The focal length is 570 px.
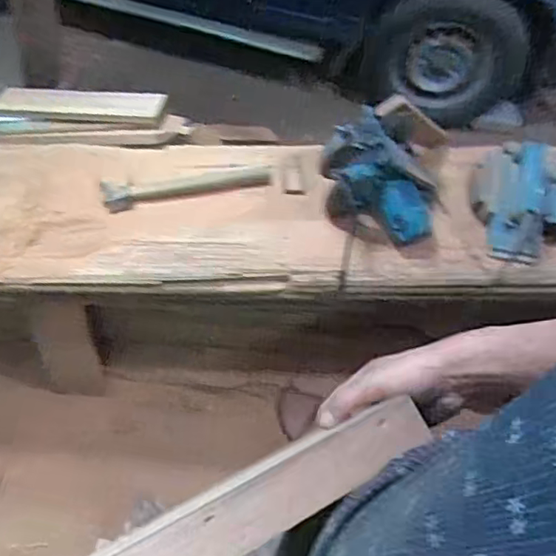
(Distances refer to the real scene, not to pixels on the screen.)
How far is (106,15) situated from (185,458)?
6.614ft

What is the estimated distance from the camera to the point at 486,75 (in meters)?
2.420

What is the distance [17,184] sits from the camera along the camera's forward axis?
3.783 ft

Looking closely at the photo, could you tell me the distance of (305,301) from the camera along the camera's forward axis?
1.117 metres

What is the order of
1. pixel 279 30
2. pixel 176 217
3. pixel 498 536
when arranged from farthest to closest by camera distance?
pixel 279 30
pixel 176 217
pixel 498 536

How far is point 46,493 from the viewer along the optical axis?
139.5 cm

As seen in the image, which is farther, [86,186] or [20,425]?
[20,425]

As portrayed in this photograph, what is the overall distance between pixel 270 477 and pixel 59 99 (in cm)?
121.7

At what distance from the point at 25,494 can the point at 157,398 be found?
405 millimetres

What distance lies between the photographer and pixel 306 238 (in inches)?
43.38

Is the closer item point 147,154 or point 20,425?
point 147,154

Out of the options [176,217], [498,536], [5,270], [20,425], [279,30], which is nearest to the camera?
[498,536]

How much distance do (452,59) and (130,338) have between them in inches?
68.66

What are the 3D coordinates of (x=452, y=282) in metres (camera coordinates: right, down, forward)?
(0.297, 0.003, 1.094)

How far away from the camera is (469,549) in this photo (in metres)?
0.302

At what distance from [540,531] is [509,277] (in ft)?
2.913

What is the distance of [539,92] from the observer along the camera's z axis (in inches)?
100.28

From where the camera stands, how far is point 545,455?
274 millimetres

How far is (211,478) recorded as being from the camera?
60.65 inches

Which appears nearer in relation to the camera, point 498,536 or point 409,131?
point 498,536

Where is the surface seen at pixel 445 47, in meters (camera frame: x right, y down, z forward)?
(0.630, -0.907, 2.350)

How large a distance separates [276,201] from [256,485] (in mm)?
800

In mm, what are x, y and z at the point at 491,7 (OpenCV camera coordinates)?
(750, -989, 2206)
